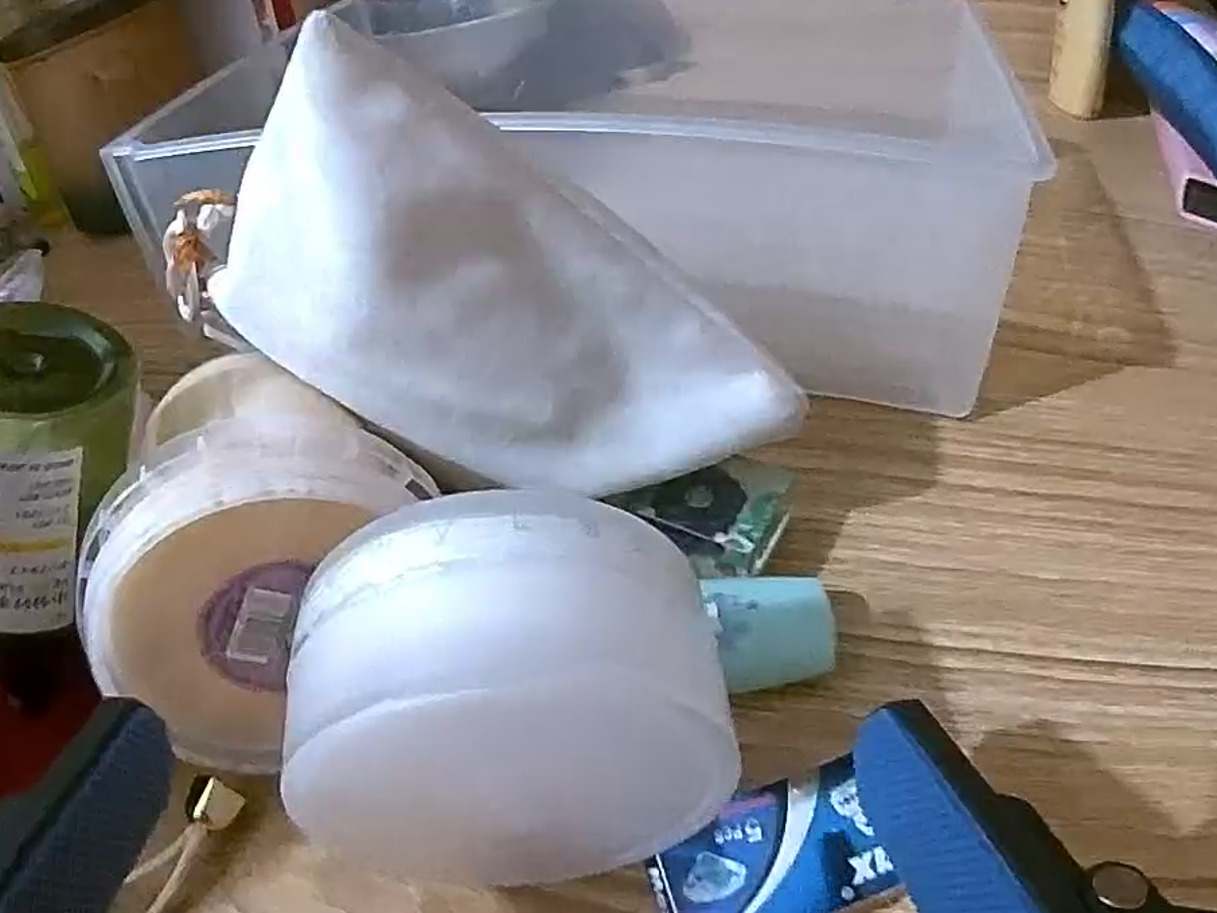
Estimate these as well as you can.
In the photo, the green jar appears, relative to the white cloth pouch, more to the left.
The green jar at (26,460) reaches the blue packet at (779,877) after moving, by the camera's directions, 119 mm right, 66 mm down and 0 mm forward.
Compared with the tape roll, the white cloth pouch sits to the right in the photo.
In camera directions, the round white tub at (510,689) must be moved to the green jar at (26,460) by 77 mm left, 27 mm up and 23 mm forward.
Considering only the image's vertical axis, the way the tape roll lies from the white cloth pouch is down.
the white cloth pouch is the destination; in depth from the camera, the round white tub at (510,689) goes farther
